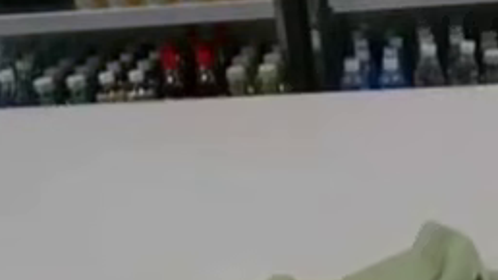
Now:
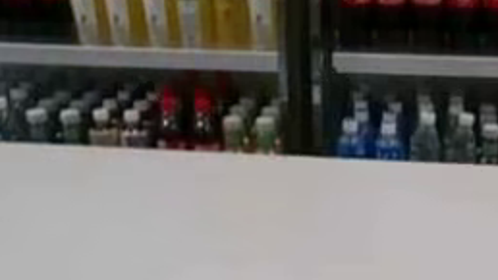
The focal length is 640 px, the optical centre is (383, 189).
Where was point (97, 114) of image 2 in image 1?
[102, 78]
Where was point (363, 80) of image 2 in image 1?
[361, 18]
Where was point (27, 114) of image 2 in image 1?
[35, 84]
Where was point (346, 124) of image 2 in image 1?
[348, 64]
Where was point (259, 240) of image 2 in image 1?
[267, 175]
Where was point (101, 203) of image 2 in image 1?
[115, 156]
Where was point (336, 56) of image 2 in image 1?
out of view
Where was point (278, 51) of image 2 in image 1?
out of view
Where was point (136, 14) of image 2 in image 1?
out of view
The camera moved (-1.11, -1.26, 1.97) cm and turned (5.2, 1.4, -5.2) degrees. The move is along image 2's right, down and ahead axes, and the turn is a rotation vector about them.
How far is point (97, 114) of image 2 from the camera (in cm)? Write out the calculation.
In image 1: (102, 78)
Lens distortion: small
Corrected for the turn = (102, 78) rotated by (-5.2, -1.4, 5.2) degrees = (96, 111)
Parallax in y = 111 - 114 = -3 px, too small to triangulate
Estimated depth ≈ 135.6 cm
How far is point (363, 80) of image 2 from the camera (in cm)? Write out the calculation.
In image 1: (361, 18)
Lens distortion: small
Corrected for the turn = (361, 18) rotated by (-5.2, -1.4, 5.2) degrees = (359, 77)
Parallax in x = 359 - 363 = -4 px, too small to triangulate
Estimated depth ≈ 150.1 cm
